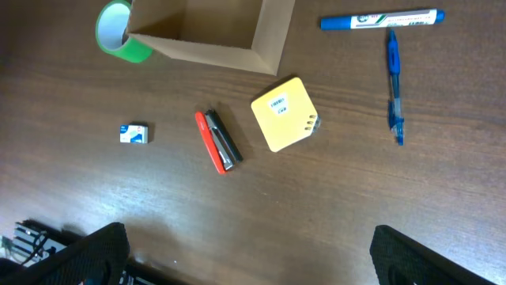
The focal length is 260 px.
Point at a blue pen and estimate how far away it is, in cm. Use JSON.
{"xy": [396, 119], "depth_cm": 31.3}
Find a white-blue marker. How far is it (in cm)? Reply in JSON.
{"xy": [431, 16], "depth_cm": 29.5}
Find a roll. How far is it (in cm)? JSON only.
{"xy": [129, 50], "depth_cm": 42.4}
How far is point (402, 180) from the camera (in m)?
0.317
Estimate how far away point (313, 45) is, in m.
0.357
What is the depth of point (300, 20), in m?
0.364
